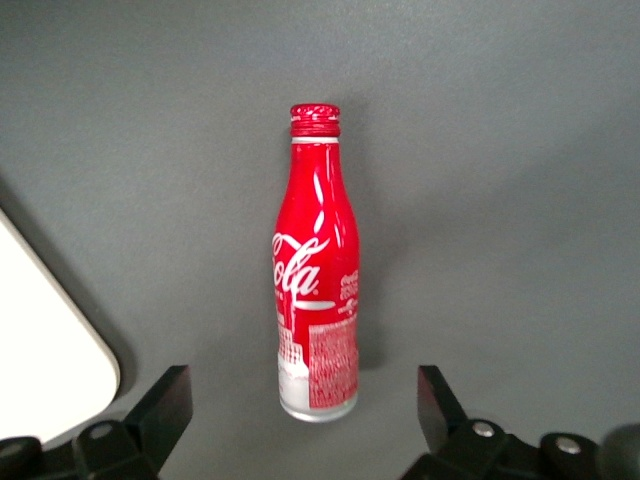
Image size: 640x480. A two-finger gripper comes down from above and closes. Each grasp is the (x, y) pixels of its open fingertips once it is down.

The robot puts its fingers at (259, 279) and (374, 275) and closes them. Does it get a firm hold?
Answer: Yes

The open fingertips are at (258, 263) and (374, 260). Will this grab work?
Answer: Yes

